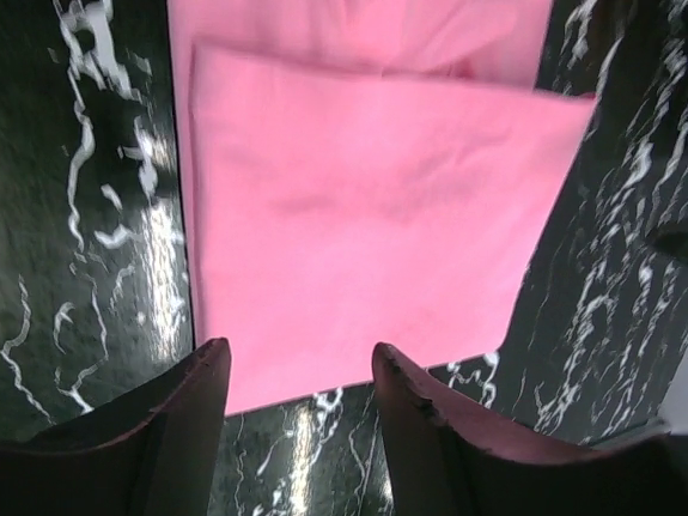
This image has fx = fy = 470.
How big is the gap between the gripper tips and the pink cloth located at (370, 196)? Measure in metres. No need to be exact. Roughly 0.15 m.
